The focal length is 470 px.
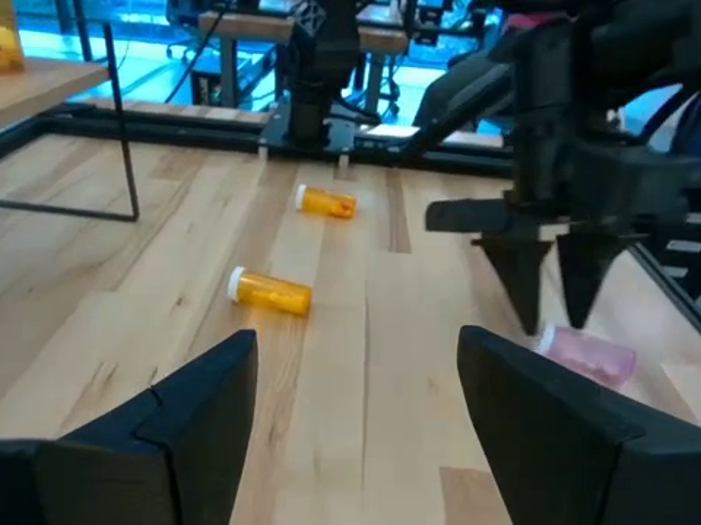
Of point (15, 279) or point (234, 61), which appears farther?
point (234, 61)

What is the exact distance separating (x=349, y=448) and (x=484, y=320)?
0.559 feet

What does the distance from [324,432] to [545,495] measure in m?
0.219

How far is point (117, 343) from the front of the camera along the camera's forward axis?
12.46 inches

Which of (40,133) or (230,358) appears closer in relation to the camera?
(230,358)

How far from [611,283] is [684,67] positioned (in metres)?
0.234

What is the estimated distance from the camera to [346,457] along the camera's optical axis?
0.880 feet

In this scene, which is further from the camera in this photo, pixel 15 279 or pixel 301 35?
pixel 301 35

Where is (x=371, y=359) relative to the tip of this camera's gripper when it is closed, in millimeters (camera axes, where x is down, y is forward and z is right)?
(49, 227, 13)

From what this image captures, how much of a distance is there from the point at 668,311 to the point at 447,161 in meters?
0.313

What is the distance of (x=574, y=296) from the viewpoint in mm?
364

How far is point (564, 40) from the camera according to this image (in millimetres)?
320

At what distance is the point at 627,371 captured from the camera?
0.348 metres

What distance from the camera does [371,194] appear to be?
0.566 metres

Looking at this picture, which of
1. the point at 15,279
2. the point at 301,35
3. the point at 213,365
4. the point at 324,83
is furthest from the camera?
the point at 324,83

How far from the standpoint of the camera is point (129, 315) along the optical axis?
13.46 inches

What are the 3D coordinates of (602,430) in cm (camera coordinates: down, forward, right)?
(2.2, 6.3, 3.3)

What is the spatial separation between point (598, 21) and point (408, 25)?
1.696m

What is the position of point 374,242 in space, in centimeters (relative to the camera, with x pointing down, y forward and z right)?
(-1.9, 47.4, 2.3)

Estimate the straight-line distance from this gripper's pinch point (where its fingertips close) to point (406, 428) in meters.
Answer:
0.201

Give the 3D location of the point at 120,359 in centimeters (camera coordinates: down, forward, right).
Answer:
(6.5, 30.5, -15.5)

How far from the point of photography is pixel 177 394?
0.070 meters

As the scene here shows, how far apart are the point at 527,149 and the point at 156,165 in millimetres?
437

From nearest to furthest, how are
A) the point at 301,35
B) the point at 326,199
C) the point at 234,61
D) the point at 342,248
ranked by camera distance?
the point at 342,248
the point at 326,199
the point at 301,35
the point at 234,61

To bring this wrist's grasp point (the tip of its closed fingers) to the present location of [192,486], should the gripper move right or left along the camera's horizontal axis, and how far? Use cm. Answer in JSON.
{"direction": "left", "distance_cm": 2.4}

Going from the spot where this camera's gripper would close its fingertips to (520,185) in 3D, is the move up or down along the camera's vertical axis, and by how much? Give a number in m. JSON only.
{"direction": "up", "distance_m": 0.074}

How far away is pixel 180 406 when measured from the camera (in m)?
0.066
